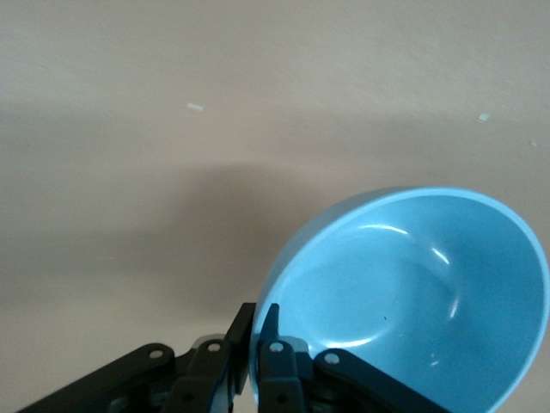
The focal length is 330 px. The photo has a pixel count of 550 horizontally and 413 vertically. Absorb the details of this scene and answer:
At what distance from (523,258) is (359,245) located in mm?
75

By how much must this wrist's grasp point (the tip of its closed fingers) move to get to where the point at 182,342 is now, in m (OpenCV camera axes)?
(-0.073, 0.054, 0.125)

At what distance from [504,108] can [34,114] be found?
35.3 centimetres

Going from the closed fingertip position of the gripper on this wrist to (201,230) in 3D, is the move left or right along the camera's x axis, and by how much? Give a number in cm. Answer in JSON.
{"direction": "left", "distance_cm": 4.9}

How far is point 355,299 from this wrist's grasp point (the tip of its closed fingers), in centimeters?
5.7

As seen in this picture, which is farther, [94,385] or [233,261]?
[233,261]

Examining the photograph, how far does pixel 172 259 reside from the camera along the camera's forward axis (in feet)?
0.87

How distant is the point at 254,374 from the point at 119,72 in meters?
0.20

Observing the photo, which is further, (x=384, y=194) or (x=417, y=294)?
(x=417, y=294)

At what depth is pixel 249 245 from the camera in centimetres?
27.2

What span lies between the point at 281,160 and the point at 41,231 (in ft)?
0.61

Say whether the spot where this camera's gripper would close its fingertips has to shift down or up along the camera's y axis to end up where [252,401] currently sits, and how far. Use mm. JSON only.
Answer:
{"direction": "down", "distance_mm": 118}

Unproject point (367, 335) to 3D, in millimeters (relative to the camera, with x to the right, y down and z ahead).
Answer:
(50, 70, 187)

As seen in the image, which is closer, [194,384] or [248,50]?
[194,384]

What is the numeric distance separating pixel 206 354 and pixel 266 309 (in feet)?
0.09

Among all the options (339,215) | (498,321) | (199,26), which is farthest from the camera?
(199,26)

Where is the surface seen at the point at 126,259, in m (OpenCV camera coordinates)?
(-0.118, 0.038, 0.259)

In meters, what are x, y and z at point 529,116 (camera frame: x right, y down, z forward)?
(0.212, -0.078, 0.277)

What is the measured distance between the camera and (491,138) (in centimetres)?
27.8

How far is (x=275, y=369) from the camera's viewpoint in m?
0.10

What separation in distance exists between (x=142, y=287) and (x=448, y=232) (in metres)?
0.23

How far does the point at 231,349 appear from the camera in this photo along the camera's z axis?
0.12 metres

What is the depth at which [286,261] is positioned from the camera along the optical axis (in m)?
0.14

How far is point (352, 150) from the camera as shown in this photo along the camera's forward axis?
0.26m

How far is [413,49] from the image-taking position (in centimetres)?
24.6

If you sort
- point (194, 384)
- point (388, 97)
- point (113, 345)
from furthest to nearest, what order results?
point (113, 345), point (388, 97), point (194, 384)

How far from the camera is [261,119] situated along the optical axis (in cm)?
24.4
